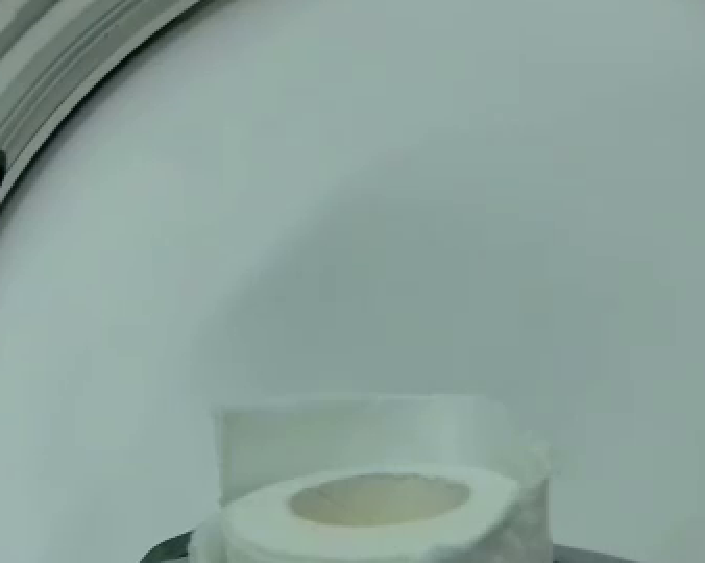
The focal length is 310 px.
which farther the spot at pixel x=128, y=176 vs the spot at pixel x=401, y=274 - The spot at pixel x=128, y=176.
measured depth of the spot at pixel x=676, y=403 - 21.8 cm.
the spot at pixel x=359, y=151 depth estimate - 45.7 cm.
